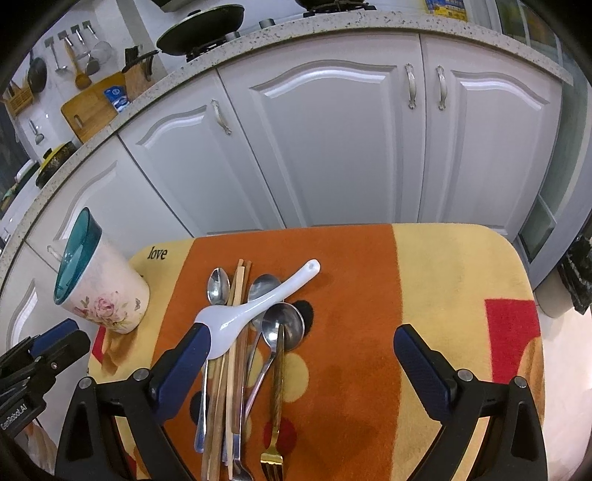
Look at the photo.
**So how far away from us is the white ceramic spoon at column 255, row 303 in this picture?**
About 19.8 cm.

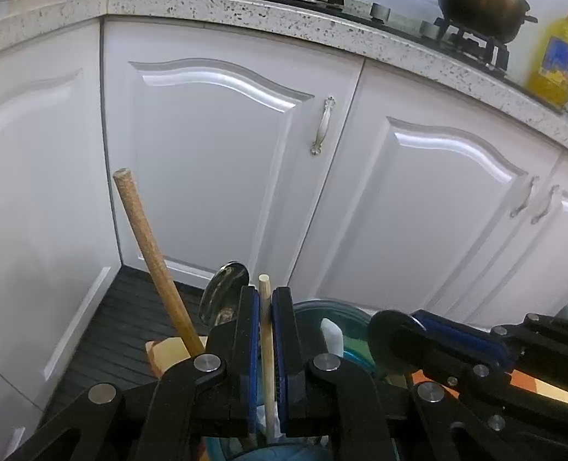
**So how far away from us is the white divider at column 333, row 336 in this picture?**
About 18.1 cm.

